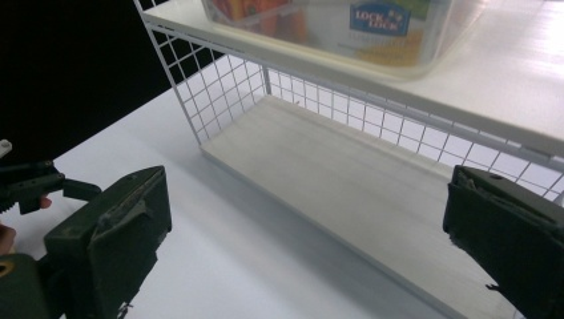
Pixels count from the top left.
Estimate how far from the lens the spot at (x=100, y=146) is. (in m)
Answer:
0.477 metres.
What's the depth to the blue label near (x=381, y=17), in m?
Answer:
0.139 metres.
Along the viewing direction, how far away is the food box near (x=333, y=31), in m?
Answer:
0.161 metres.
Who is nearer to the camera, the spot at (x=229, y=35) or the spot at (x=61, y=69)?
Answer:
The spot at (x=229, y=35).
